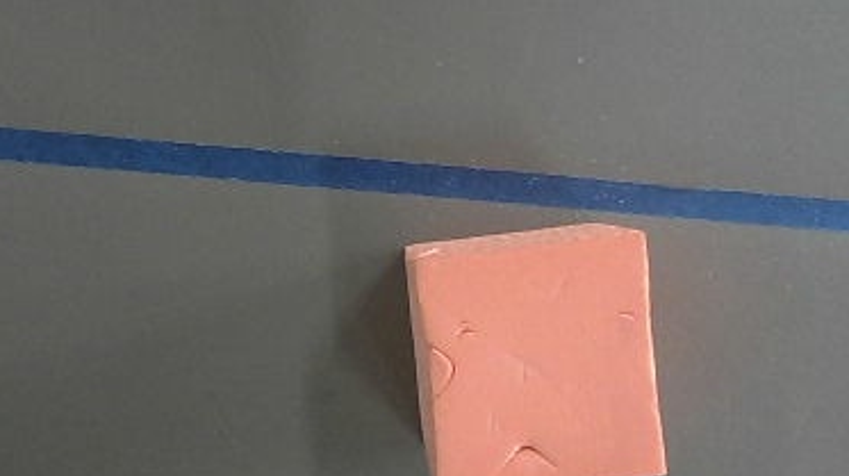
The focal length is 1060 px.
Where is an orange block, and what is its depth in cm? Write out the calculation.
Position in the image: (529, 319)
Endpoints: (418, 375), (651, 349)
Size in the image = √((651 - 418)² + (375 - 349)²) = 234 px
Real size ≈ 5.9 cm
Depth = focal length · real size / size in the image = 1060 · 5.9 / 234 = 26.7 cm
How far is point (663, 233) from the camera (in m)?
0.325
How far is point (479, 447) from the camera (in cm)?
25.9
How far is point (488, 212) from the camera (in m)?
0.322
